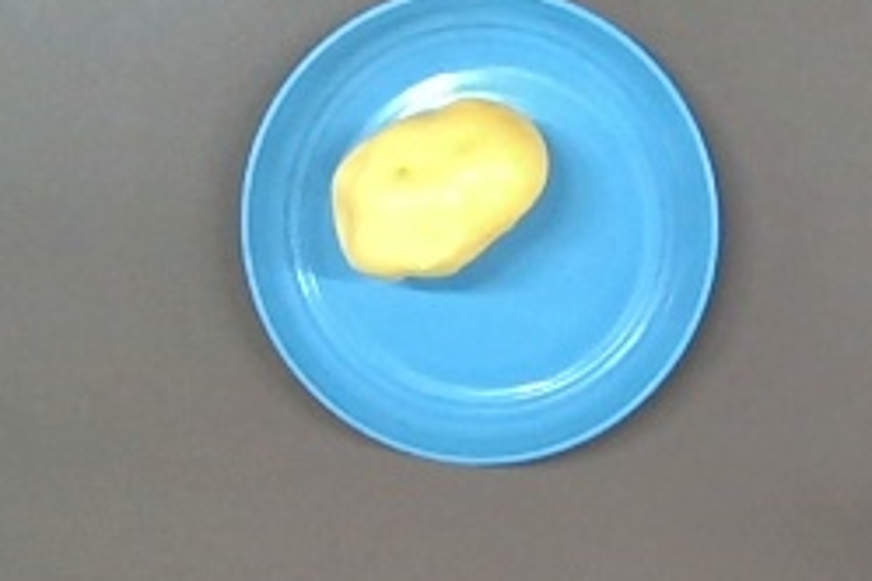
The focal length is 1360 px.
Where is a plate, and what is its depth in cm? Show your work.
Position in the image: (506, 362)
Endpoints: (243, 225), (719, 225)
Apparent span = 719 - 243 = 476 px
Real span ≈ 20.2 cm
Distance from the camera = focal length * real span / apparent span = 1360 * 20.2 / 476 = 57.7 cm
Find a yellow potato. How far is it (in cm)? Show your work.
Position in the image: (436, 183)
Endpoints: (339, 225), (548, 156)
Apparent span = sqrt((548 - 339)^2 + (225 - 156)^2) = 220 px
Real span ≈ 8.8 cm
Distance from the camera = focal length * real span / apparent span = 1360 * 8.8 / 220 = 54.4 cm
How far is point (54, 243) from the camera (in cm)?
59.5
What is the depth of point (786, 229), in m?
0.585
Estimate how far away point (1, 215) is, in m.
0.594
